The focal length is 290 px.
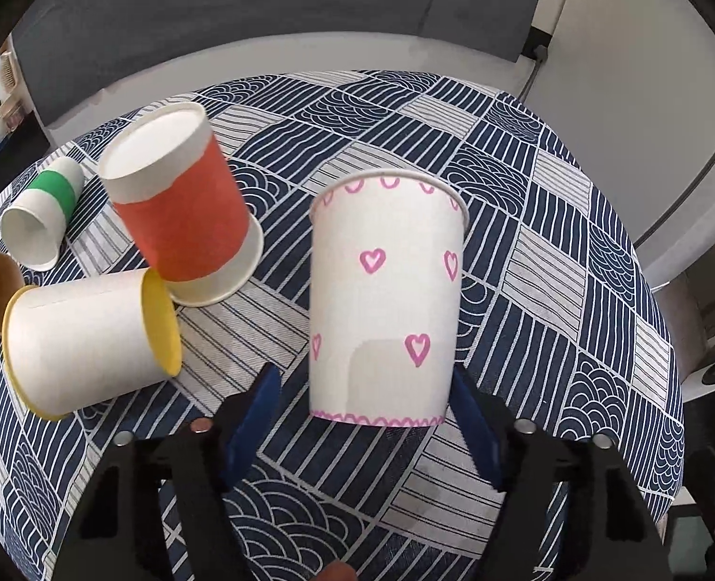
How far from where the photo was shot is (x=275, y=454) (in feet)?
0.382

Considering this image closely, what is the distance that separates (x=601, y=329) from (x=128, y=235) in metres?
0.356

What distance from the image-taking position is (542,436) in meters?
0.065

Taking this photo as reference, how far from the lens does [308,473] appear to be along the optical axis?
0.372 ft

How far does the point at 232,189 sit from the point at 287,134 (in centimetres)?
12.6

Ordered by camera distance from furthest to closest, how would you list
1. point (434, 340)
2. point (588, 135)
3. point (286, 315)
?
1. point (588, 135)
2. point (286, 315)
3. point (434, 340)

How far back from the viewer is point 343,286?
0.314 ft

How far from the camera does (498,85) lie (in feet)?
1.646

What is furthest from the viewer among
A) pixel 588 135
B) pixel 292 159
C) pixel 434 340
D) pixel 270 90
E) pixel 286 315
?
pixel 588 135

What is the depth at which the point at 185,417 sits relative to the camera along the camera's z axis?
0.388 ft

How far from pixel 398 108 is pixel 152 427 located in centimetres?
32.7

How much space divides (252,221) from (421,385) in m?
0.131

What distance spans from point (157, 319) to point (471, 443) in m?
0.143

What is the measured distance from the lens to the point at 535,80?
467mm

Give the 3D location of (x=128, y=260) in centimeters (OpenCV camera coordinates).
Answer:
(-15.6, -2.1, 15.4)

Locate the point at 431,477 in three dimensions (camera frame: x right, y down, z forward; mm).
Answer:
(35, 90, 116)

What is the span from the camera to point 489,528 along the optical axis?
0.335 feet

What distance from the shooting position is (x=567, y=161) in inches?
9.74

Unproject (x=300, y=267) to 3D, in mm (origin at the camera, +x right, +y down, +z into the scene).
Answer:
(-32, -13, 161)

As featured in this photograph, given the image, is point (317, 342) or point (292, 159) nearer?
point (317, 342)

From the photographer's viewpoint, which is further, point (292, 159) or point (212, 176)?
point (292, 159)

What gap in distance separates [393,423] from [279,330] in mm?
81
